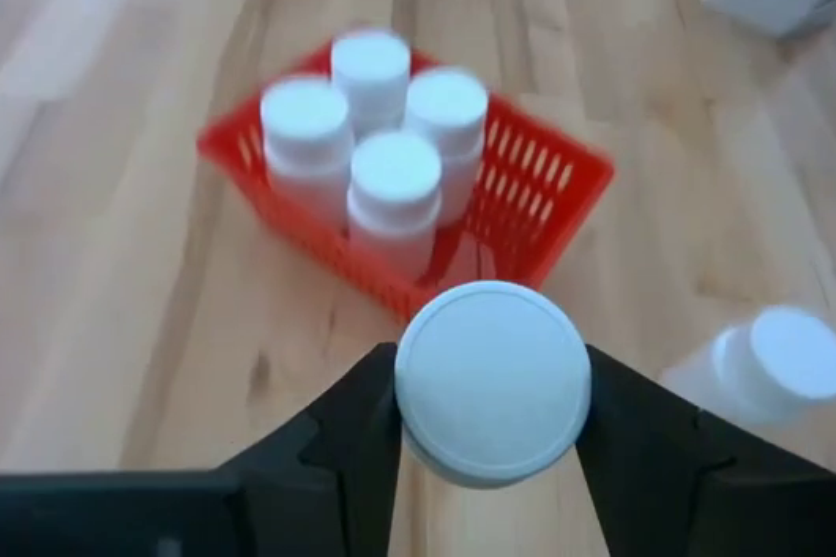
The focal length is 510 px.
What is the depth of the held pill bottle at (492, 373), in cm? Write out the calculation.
Actual size ≈ 3.7 cm
Edge pixels: (492, 281), (492, 488)
Apparent size = 488 − 281 = 207 px
Depth = focal length × actual size / apparent size = 510 × 3.7 / 207 = 9.1 cm
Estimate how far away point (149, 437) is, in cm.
20.7
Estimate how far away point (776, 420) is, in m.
0.19
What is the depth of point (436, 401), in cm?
8.9
